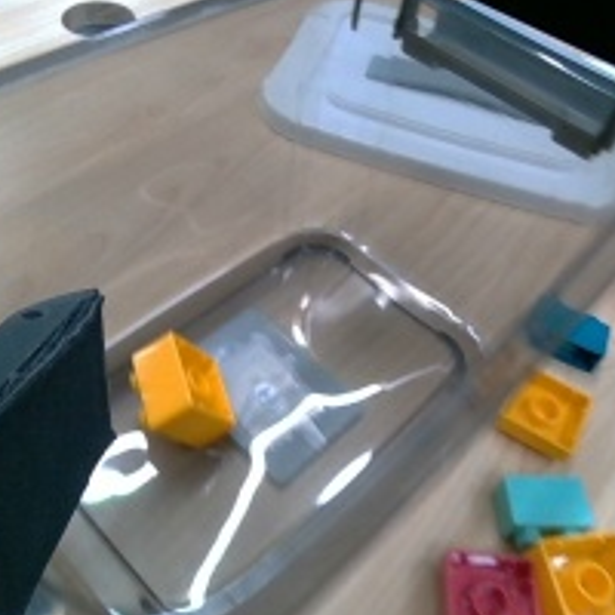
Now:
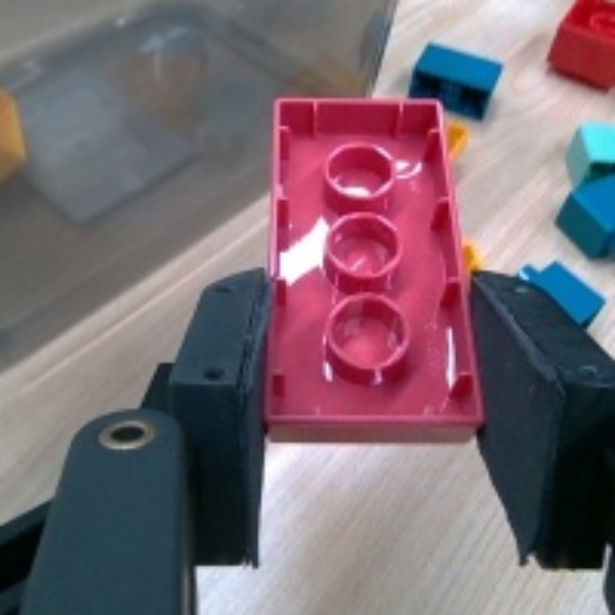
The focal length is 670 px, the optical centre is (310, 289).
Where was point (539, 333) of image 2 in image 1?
on the gripper
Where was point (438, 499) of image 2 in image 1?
out of view
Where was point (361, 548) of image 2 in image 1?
out of view
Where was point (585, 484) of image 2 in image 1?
on the gripper
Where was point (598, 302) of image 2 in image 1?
out of view
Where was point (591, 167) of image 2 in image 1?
out of view
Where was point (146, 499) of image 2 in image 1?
on the gripper
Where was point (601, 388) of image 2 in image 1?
on the gripper
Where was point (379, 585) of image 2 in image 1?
out of view
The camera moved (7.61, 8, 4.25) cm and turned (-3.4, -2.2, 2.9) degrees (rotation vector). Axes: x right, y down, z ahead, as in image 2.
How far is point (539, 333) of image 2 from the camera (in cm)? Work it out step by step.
Same point in image 1: it moves with the camera, so can't triangulate
Estimated depth ≈ 8.2 cm
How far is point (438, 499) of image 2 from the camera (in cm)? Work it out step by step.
Same point in image 1: out of view, so can't triangulate
Estimated depth ≈ 17.1 cm
